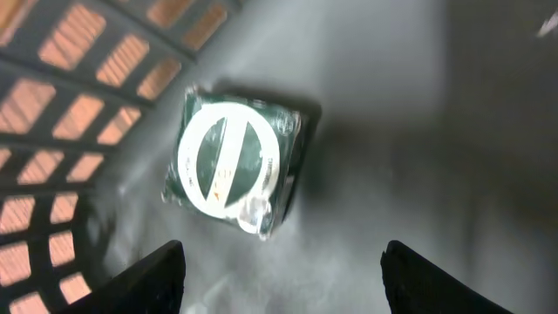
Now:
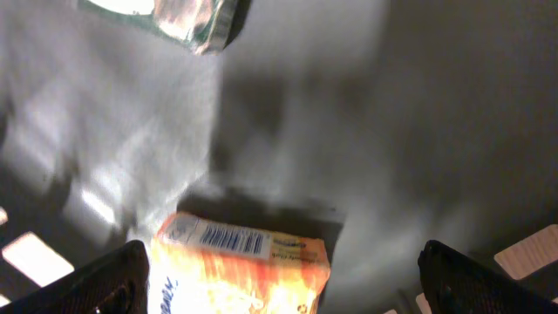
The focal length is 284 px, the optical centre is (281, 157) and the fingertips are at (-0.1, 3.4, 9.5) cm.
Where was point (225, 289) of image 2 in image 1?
out of view
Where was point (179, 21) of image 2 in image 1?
[252, 222]
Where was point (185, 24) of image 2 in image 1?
[255, 225]
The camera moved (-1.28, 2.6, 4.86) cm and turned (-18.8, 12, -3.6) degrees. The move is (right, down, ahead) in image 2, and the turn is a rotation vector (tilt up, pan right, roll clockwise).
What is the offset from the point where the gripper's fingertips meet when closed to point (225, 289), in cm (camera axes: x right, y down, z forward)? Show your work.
In image 1: out of view, so can't triangulate
Depth ≈ 11.0 cm
Right of the camera = (x - centre x) × depth / focal length = (225 - 281) × 11.0 / 284 = -2.2 cm
Down from the camera = (y - centre y) × depth / focal length = (289 - 157) × 11.0 / 284 = 5.1 cm
From the fingertips = (right, down, depth) - fingertips = (-2.2, 5.1, 11.0) - (-0.1, 3.4, 9.5) = (-2.1, 1.7, 1.5) cm
Between the fingers? no
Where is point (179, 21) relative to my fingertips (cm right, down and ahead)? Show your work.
In image 1: (252, 222)
Lens distortion: small
With the camera's turn undone = (252, 222) rotated by (18.8, -12, 3.6) degrees = (189, 124)
Disparity in y = 124 - 21 = 103 px
Pixels from centre = 124 - 157 = -33 px
Depth = (focal length × move down - pixels from centre × move ahead) / disparity = (284 × 2.6 - (-33) × 4.86) / 103 = (738.4 - (-160.38)) / 103 = 898.78 / 103 = 8.7 cm
Right of the camera = (x - centre x) × depth / focal length = (179 - 281) × 8.7 / 284 = -3.1 cm
Down from the camera = (y - centre y) × depth / focal length = (21 - 157) × 8.7 / 284 = -4.2 cm
From the fingertips = (right, down, depth) - fingertips = (-3.1, -4.2, 8.7) - (-0.1, 3.4, 9.5) = (-3.0, -7.6, -0.8) cm
Between the fingers? no
